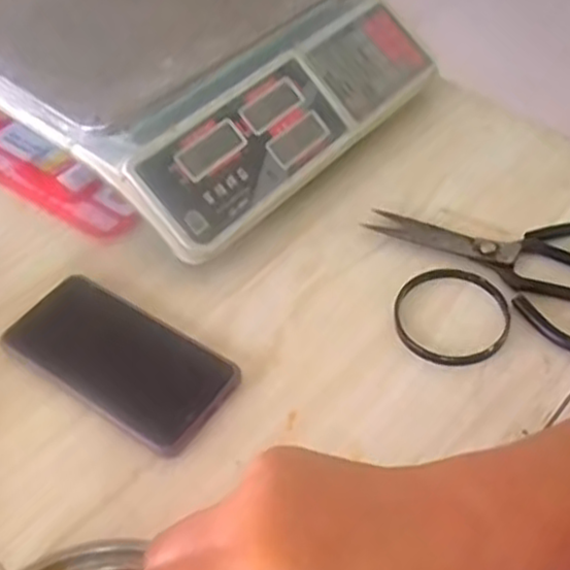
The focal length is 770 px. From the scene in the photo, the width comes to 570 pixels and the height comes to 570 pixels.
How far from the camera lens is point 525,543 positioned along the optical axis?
0.870 ft

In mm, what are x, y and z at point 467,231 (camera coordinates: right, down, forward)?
(147, -43, 611)

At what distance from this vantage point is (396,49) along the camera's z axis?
2.283ft

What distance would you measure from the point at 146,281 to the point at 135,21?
23.5 centimetres

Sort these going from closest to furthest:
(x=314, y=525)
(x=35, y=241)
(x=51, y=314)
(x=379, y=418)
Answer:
(x=314, y=525) → (x=379, y=418) → (x=51, y=314) → (x=35, y=241)

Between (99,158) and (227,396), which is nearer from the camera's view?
(227,396)

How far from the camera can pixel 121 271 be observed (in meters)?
0.608

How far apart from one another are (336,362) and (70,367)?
0.589ft

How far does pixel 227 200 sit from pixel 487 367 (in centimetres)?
23.1

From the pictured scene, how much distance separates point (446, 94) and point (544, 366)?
0.304m

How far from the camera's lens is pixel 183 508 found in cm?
48.5

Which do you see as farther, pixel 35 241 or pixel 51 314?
pixel 35 241

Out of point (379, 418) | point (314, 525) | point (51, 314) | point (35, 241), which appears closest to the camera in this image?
point (314, 525)

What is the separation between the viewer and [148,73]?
60.0 cm

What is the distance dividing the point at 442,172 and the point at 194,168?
21.4 centimetres

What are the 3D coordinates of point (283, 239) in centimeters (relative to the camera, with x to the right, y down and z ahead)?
(-0.1, -3.7, 62.0)

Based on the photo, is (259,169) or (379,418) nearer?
(379,418)

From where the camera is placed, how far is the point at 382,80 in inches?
27.04

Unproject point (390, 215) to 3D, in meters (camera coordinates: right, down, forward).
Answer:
(0.086, -0.056, 0.619)

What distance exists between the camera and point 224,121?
609 millimetres

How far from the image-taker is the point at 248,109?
619mm

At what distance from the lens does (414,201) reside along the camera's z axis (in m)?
0.631

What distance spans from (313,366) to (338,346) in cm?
2.3
